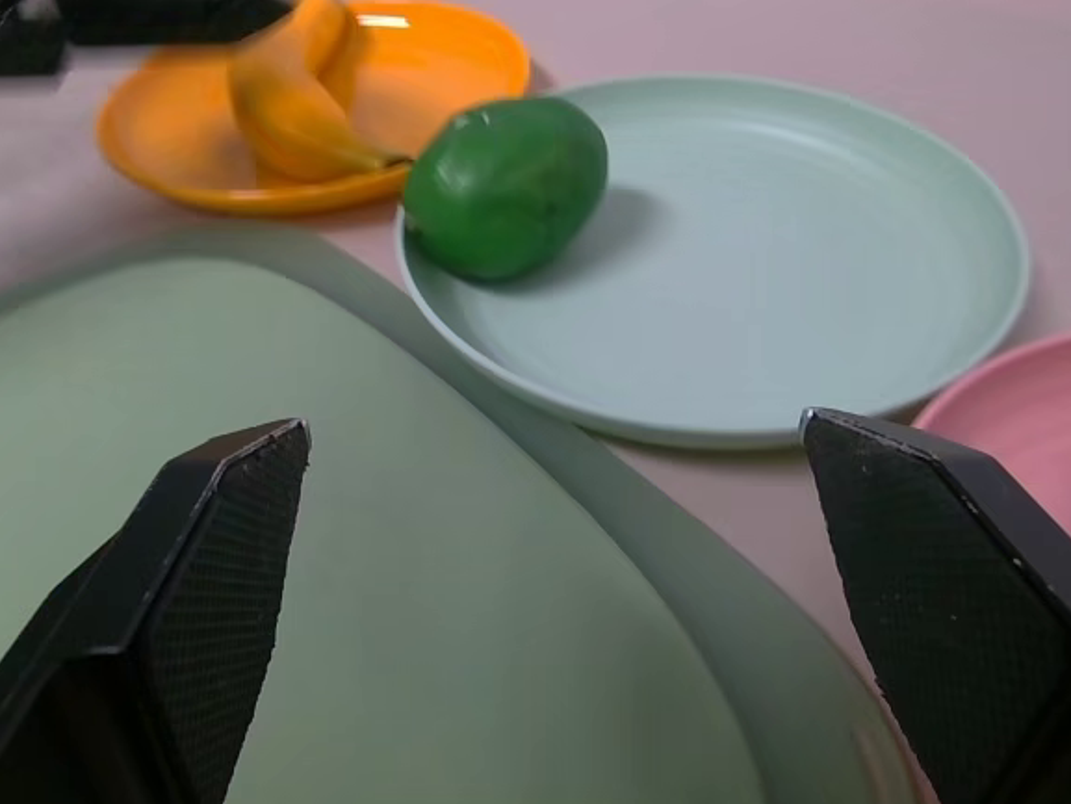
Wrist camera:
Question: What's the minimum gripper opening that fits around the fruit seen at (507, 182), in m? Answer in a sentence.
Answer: A grasp on the fruit seen at (507, 182) requires a jaw opening of about 0.068 m.

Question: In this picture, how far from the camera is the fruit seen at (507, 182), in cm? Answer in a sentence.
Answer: From where the picture was taken, the fruit seen at (507, 182) is about 23.3 cm away.

